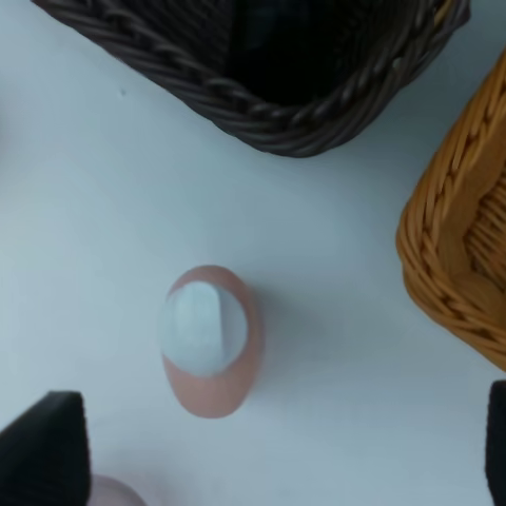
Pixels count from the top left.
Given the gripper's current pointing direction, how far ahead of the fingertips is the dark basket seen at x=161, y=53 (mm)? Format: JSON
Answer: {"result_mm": 125}
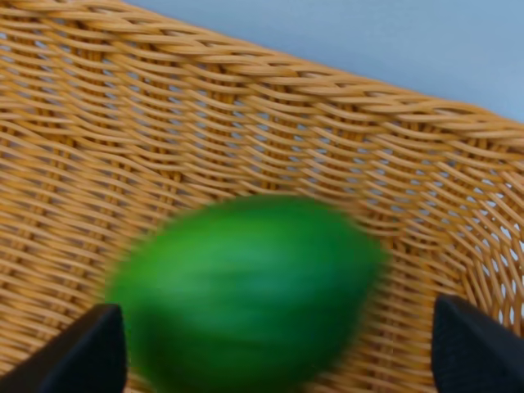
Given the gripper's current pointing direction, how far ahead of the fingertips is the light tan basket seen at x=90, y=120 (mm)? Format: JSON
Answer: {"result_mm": 143}
